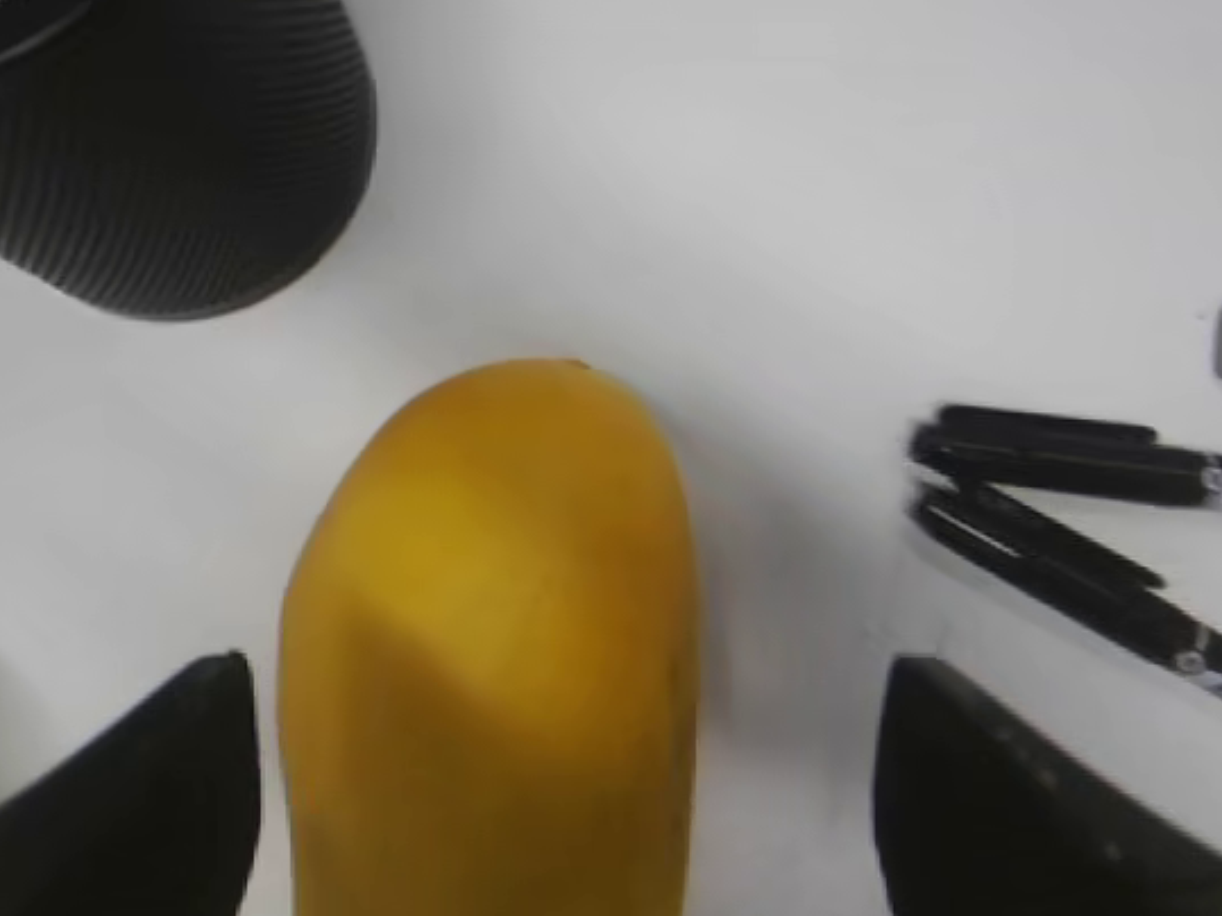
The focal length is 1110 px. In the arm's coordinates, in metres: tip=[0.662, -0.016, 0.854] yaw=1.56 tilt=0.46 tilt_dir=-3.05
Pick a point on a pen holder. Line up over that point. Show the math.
Pen holder: at (107, 116)
Going straight down, the gripper lands at: (574, 658)
Offset right in the image: about -0.051 m
Offset up in the image: about 0.068 m
Image right, in the arm's axes = (cos(yaw), sin(yaw)) = (cos(1.56), sin(1.56)) = (0.011, 1.000)
Image up, in the arm's axes = (-sin(yaw), cos(yaw)) = (-1.000, 0.011)
Move = offset right * image right + offset up * image up = -0.051 * (0.011, 1.000) + 0.068 * (-1.000, 0.011) = (-0.069, -0.050) m
Goal = tip + move = (0.662, -0.016) + (-0.069, -0.050) = (0.593, -0.066) m
Length of the move = sqrt((-0.069)^2 + (-0.050)^2) = 0.085 m
Lined up to begin with (within 0.02 m)? 0.085 >= 0.02, so no
